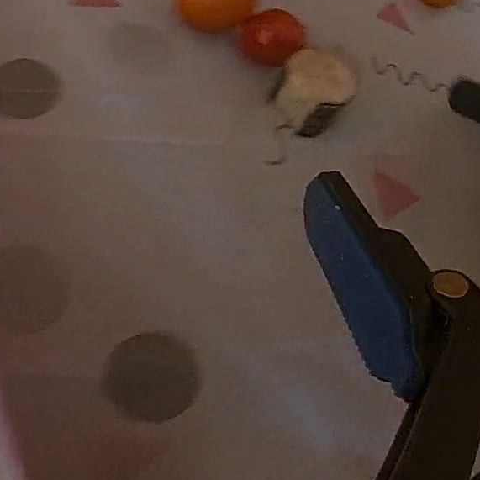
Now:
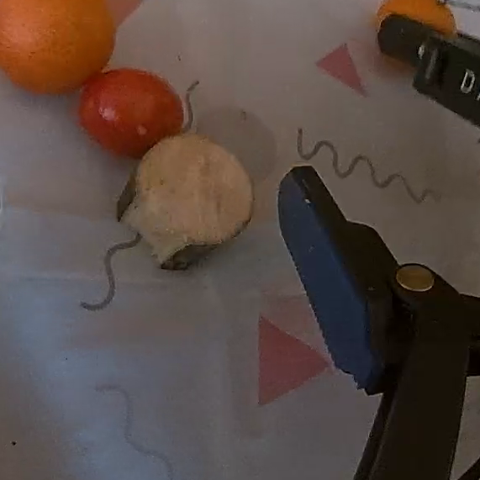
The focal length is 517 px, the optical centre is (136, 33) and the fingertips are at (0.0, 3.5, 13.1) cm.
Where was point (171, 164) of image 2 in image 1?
[305, 64]
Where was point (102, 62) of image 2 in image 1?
[251, 10]
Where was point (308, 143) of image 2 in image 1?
[380, 64]
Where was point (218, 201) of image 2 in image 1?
[337, 84]
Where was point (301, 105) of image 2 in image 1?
[371, 41]
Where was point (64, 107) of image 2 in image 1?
[231, 39]
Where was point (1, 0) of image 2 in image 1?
out of view
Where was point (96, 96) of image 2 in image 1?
[253, 29]
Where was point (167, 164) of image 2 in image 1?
[303, 65]
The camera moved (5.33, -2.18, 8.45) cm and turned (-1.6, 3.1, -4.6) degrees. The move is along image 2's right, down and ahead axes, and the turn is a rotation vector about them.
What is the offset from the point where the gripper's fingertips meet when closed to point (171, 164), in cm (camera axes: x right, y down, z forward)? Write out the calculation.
In image 1: (305, 64)
Lens distortion: too large to triangulate
Depth by eye ≈ 13.5 cm
Right of the camera = (x - centre x) × depth / focal length = (171 - 136) × 13.5 / 517 = 0.9 cm
Down from the camera = (y - centre y) × depth / focal length = (164 - 33) × 13.5 / 517 = 3.4 cm
Offset = (right, down, depth) - fingertips = (0.9, 3.4, 13.5) - (0.0, 3.5, 13.1) = (0.9, -0.1, 0.4) cm
Is that point where the fingertips would close? yes
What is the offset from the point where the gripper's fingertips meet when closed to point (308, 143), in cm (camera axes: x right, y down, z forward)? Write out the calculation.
In image 1: (380, 64)
Lens distortion: significant, but it mostly cancels in the depth
Without the rotation = (380, 64) rotated by (1.6, -3.1, 4.6) degrees = (344, 67)
Parallax in y = 67 - 143 = -76 px
Pixels from centre = 67 - 33 = 34 px
Depth = (focal length × move down - pixels from centre × move ahead) / parallax = (517 × (-2.18) - 34 × 8.45) / (-76) = (-1127.06 - 287.3) / (-76) = -1414.36 / (-76) = 18.6 cm
Right of the camera ≈ 6.6 cm
Down from the camera ≈ 4.2 cm
Offset = (right, down, depth) - fingertips = (6.6, 4.2, 18.6) - (0.0, 3.5, 13.1) = (6.6, 0.7, 5.5) cm
Is that point where the fingertips would close? no
